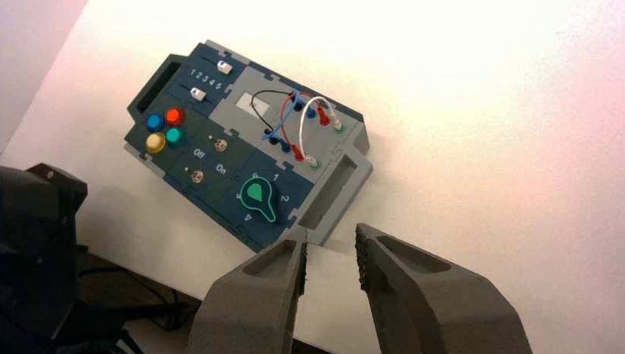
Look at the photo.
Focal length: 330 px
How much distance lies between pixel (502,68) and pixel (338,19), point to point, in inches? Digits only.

11.2

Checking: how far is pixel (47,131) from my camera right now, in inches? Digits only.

27.1

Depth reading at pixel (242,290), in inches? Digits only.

3.1

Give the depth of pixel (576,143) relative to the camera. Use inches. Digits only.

16.7

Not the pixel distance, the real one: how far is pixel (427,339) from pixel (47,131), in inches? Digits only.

34.1

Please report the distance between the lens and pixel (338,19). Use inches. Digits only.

23.0

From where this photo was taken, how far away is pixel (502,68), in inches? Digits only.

18.9

